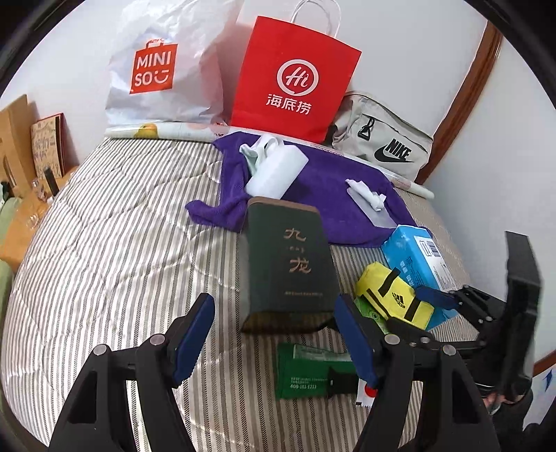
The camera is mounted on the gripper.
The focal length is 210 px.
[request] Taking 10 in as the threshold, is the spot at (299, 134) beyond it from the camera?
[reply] Yes
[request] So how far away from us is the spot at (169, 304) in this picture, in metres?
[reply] 0.177 m
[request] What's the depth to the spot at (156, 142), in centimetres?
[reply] 32.9 cm
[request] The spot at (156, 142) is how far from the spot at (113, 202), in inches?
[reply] 6.8 in
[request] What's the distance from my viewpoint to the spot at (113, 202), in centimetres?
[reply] 22.4 cm
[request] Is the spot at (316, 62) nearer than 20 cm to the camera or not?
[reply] No
